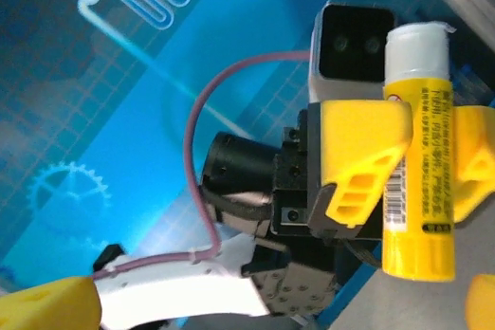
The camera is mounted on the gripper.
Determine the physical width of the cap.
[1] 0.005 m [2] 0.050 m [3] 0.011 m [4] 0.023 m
4
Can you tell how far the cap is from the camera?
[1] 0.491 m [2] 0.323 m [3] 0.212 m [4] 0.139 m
4
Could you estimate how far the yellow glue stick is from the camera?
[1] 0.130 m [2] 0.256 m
1
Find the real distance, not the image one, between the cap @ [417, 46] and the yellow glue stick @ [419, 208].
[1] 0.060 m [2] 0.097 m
1
